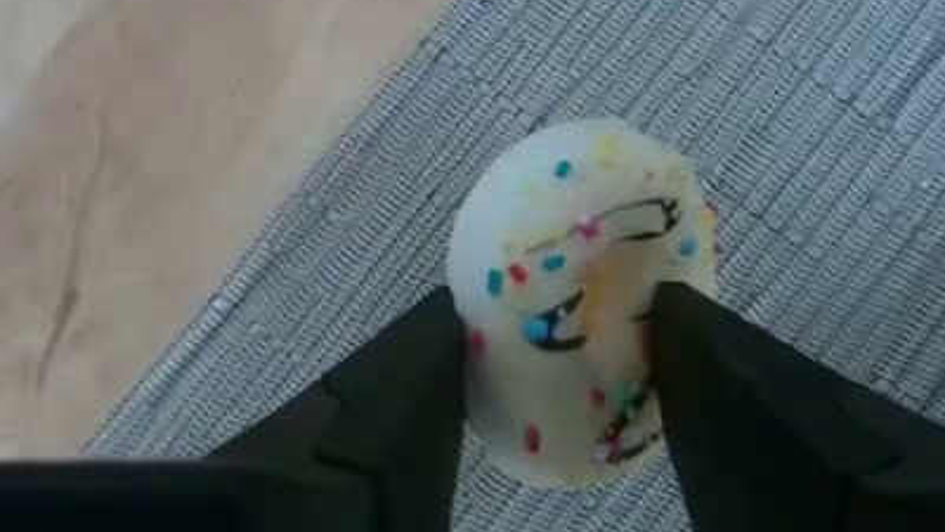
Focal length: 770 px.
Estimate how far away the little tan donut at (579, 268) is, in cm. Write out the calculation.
Actual size ≈ 5.0 cm
Edges: (581, 121), (581, 483)
Size in pixels = 483 - 121 = 362 px
Distance = focal length * actual size / size in pixels = 770 * 5.0 / 362 = 10.6 cm
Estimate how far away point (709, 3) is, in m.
0.128
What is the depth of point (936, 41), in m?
0.126
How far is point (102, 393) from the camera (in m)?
0.126
